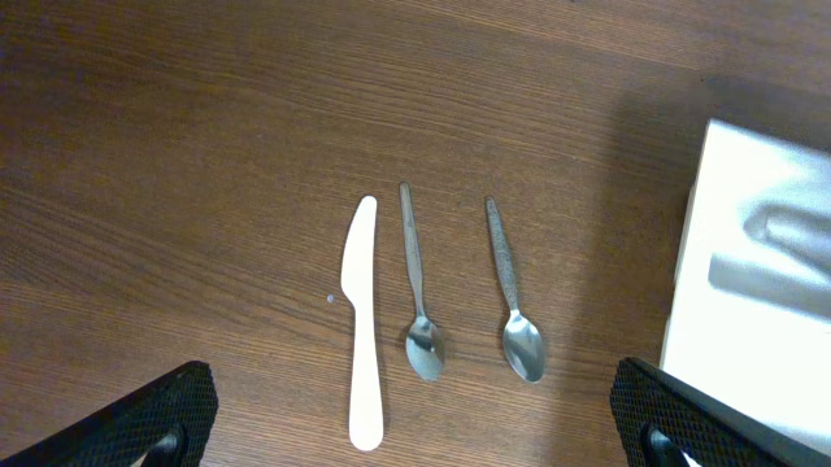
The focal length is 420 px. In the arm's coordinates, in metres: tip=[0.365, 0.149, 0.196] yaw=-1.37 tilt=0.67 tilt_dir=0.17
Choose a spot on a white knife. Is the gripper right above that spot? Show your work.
White knife: pixel (356, 270)
Where the gripper would land: (408, 344)
Error right in the image ≈ -0.037 m
Error up in the image ≈ 0.052 m
Image right, in the arm's axes = (cos(yaw), sin(yaw)) = (cos(-1.37), sin(-1.37)) = (0.199, -0.980)
Image up, in the arm's axes = (-sin(yaw), cos(yaw)) = (0.980, 0.199)
Move = error right * image right + error up * image up = -0.037 * (0.199, -0.980) + 0.052 * (0.980, 0.199) = (0.044, 0.047) m
Target = tip + move = (0.365, 0.149) + (0.044, 0.047) = (0.409, 0.196) m
Length of the move = sqrt(0.044^2 + 0.047^2) = 0.064 m
Lined up (within 0.02 m)? 0.064 >= 0.02, so no
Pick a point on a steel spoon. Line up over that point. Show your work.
Steel spoon: pixel (523, 344)
Where the gripper would land: (408, 344)
Error right in the image ≈ 0.082 m
Error up in the image ≈ 0.000 m
Image right, in the arm's axes = (cos(yaw), sin(yaw)) = (cos(-1.37), sin(-1.37)) = (0.199, -0.980)
Image up, in the arm's axes = (-sin(yaw), cos(yaw)) = (0.980, 0.199)
Move = error right * image right + error up * image up = 0.082 * (0.199, -0.980) + 0.000 * (0.980, 0.199) = (0.016, -0.080) m
Target = tip + move = (0.365, 0.149) + (0.016, -0.080) = (0.381, 0.069) m
Length of the move = sqrt(0.016^2 + (-0.080)^2) = 0.082 m
Lined up already (within 0.02 m)? 0.082 >= 0.02, so no
